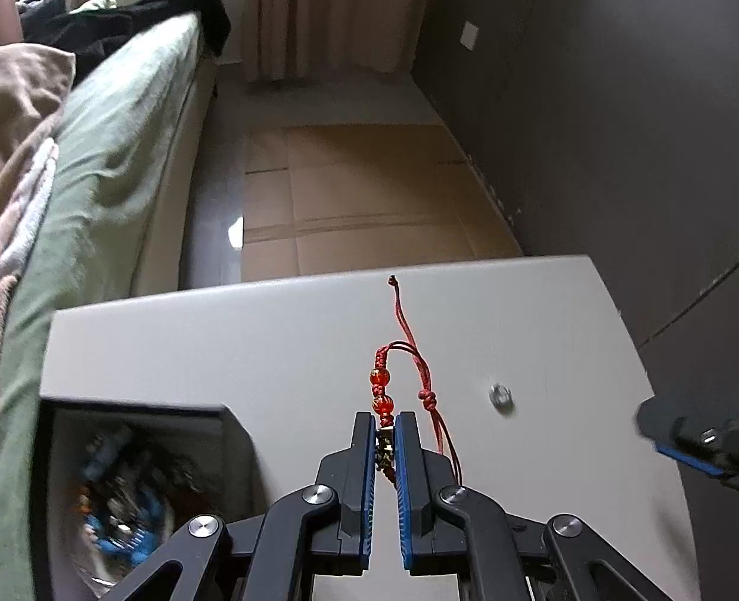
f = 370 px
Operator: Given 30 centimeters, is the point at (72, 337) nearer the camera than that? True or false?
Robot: true
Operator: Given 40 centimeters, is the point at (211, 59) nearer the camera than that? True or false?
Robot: false
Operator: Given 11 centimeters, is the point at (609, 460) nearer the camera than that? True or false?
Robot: false
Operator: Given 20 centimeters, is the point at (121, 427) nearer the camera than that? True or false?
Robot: true
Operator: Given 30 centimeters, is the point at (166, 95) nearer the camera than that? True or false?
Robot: false
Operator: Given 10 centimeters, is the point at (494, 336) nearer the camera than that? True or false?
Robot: false
